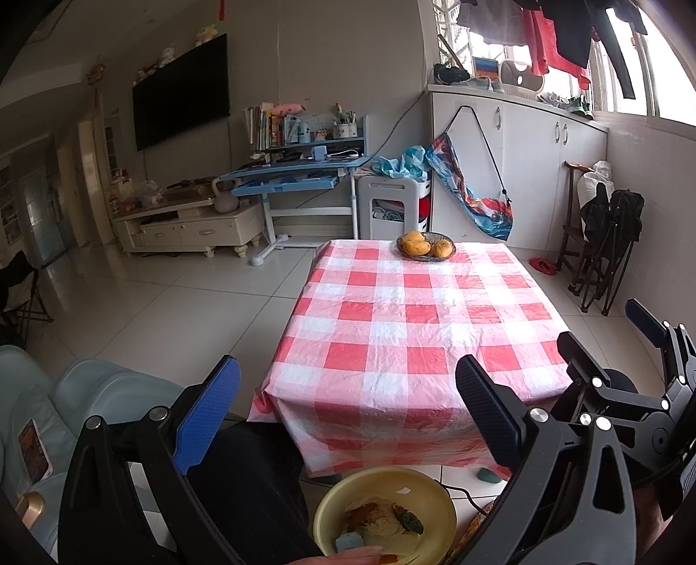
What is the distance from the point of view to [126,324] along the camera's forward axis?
1.15 meters

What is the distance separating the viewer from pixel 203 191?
1.57 m

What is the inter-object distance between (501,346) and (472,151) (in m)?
1.26

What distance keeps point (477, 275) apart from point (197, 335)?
3.709 feet

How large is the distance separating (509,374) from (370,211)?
1.33 m

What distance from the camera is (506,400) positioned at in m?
0.07

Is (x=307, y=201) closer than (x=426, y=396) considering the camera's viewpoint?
No

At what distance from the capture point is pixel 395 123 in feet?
4.68

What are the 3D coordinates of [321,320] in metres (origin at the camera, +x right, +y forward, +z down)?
(-0.042, 0.447, 0.061)

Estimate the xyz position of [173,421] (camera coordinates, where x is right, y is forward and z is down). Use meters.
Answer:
(-0.056, 0.066, 0.045)

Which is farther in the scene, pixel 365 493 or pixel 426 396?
pixel 365 493

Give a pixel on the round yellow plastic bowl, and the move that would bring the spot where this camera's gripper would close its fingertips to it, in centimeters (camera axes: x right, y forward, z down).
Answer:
(344, 491), offset (-0.3, 22.8, 31.9)

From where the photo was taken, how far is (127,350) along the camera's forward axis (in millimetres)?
975

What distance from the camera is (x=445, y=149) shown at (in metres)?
1.24

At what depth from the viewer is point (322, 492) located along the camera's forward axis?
0.53m

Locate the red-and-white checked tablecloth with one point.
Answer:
(418, 330)

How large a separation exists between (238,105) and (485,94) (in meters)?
1.61

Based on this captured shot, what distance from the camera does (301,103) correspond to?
1452mm

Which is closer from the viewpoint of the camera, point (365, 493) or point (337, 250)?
point (365, 493)
